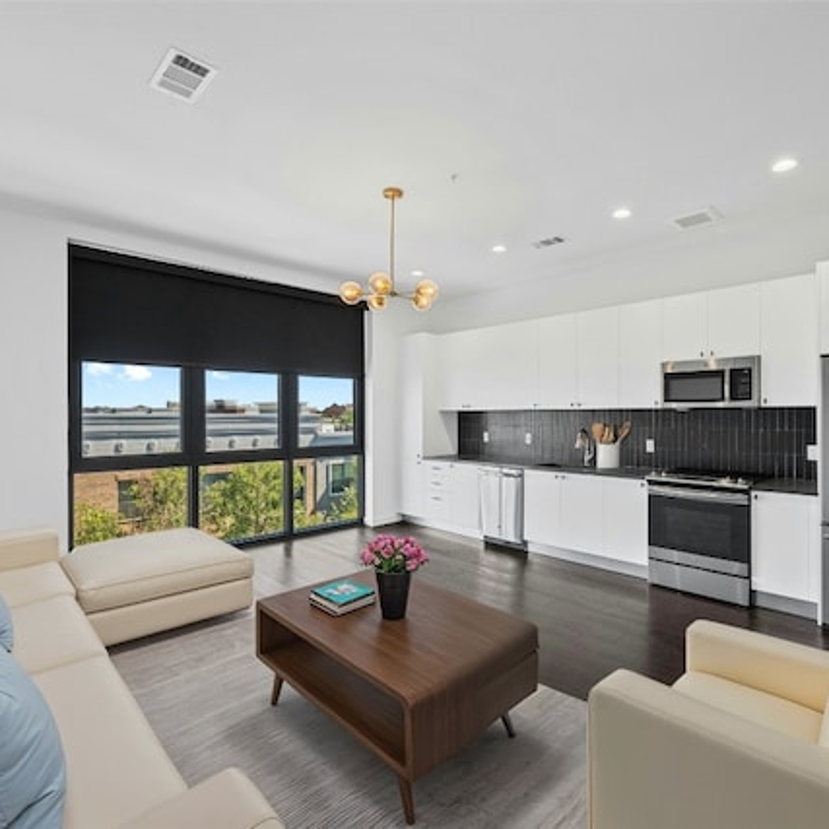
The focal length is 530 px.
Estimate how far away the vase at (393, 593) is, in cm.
247.1
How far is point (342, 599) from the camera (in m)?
2.630
